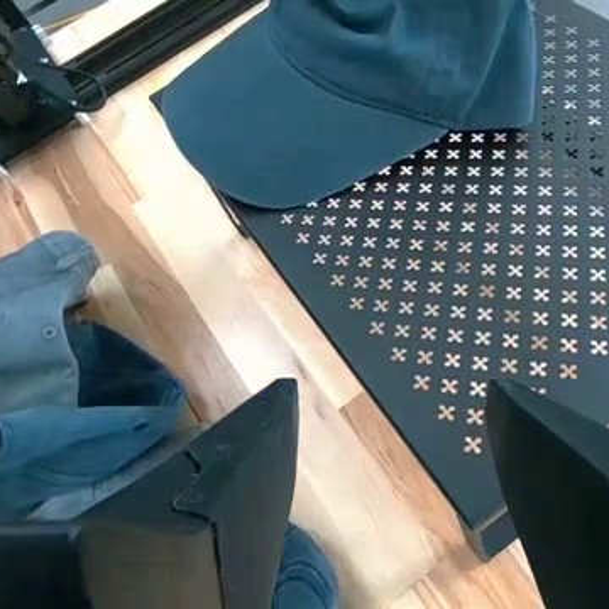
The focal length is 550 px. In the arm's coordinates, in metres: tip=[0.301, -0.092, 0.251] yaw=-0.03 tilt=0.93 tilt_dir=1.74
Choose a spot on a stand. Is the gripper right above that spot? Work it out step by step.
Stand: at (592, 222)
Where the gripper would land: (453, 507)
Gap right in the picture ≈ 0.072 m
Gap up in the picture ≈ 0.118 m
Picture right, in the arm's axes = (cos(yaw), sin(yaw)) = (cos(-0.03), sin(-0.03)) = (1.000, -0.030)
Picture up, in the arm's axes = (-sin(yaw), cos(yaw)) = (0.030, 1.000)
Move = gap right × picture right + gap up × picture up = 0.072 × (1.000, -0.030) + 0.118 × (0.030, 1.000) = (0.076, 0.116) m
Goal = tip + move = (0.301, -0.092) + (0.076, 0.116) = (0.377, 0.024) m
Length of the move = √(0.076² + 0.116²) = 0.139 m
Lined up (within 0.02 m)? 0.139 ≥ 0.02, so no
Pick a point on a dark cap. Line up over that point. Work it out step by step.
Dark cap: at (356, 85)
Where the gripper would land: (453, 507)
Gap right in the picture ≈ -0.026 m
Gap up in the picture ≈ 0.184 m
Picture right, in the arm's axes = (cos(yaw), sin(yaw)) = (cos(-0.03), sin(-0.03)) = (1.000, -0.030)
Picture up, in the arm's axes = (-sin(yaw), cos(yaw)) = (0.030, 1.000)
Move = gap right × picture right + gap up × picture up = -0.026 × (1.000, -0.030) + 0.184 × (0.030, 1.000) = (-0.020, 0.185) m
Goal = tip + move = (0.301, -0.092) + (-0.020, 0.185) = (0.281, 0.093) m
Length of the move = √((-0.020)² + 0.185²) = 0.186 m
Lined up to begin with (within 0.02 m)? 0.186 ≥ 0.02, so no
